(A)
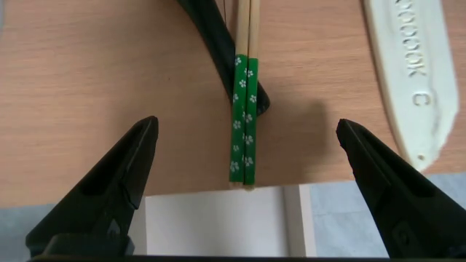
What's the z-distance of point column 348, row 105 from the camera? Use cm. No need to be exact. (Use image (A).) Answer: 17 centimeters
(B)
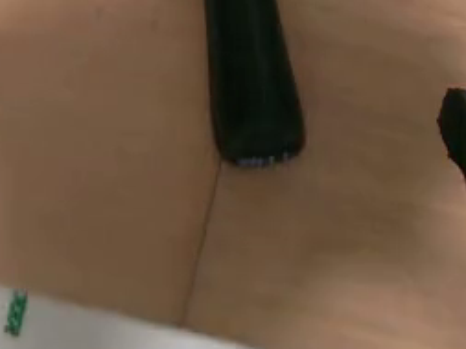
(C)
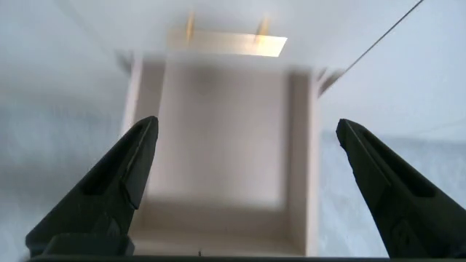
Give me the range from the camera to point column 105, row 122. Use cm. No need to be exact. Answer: 92 centimeters
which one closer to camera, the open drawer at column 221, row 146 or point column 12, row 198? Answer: The open drawer at column 221, row 146
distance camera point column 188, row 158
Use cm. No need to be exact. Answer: 55 centimeters
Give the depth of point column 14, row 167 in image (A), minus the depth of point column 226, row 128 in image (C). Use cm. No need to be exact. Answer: -40 centimeters
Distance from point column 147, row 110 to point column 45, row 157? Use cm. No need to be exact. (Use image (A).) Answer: 8 centimeters
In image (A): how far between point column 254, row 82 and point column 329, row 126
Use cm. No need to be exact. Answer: 6 centimeters
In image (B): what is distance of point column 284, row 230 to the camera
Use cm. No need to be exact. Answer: 17 centimeters
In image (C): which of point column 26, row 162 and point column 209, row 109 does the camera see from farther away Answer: Point column 26, row 162
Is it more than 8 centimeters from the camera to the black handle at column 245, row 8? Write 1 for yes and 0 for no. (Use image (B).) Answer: 1
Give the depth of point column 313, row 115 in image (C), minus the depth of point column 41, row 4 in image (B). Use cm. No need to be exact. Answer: 28 centimeters
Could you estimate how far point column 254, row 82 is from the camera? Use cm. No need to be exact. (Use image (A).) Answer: 16 centimeters
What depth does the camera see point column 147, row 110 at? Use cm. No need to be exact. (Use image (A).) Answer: 17 centimeters
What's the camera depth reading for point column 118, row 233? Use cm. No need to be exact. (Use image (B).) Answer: 17 centimeters
